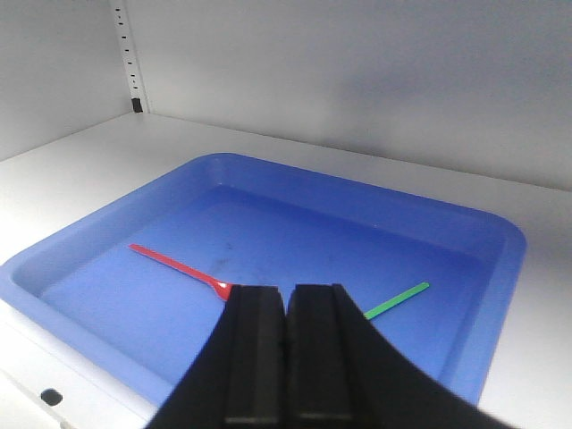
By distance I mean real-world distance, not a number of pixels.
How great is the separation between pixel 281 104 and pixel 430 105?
7.61 inches

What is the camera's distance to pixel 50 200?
48.7cm

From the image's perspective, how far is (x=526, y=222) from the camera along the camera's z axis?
394 millimetres

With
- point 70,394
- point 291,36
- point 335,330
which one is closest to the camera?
point 335,330

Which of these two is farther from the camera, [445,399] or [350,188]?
[350,188]

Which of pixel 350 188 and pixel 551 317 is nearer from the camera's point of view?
pixel 551 317

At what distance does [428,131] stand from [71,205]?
0.394 metres

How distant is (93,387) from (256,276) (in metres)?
0.131

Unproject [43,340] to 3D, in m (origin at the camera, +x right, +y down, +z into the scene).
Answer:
(-0.160, 0.095, 0.300)

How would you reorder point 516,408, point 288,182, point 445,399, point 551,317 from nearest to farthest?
1. point 445,399
2. point 516,408
3. point 551,317
4. point 288,182

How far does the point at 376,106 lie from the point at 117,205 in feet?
0.995

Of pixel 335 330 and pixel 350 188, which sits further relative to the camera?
pixel 350 188

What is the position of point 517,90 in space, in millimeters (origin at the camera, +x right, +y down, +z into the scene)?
(224, -105, 432)

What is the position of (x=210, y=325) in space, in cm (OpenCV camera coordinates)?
(-4.9, 8.5, 30.2)

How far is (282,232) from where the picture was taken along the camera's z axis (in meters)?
0.397

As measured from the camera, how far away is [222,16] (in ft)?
1.900

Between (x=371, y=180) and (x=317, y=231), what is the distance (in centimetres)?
11.9

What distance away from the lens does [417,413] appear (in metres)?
0.065

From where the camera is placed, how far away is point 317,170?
508 millimetres

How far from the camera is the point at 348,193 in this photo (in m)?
0.408

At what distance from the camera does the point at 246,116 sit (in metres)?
0.631

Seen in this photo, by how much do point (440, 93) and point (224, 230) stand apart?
267mm

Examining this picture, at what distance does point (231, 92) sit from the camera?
2.057ft
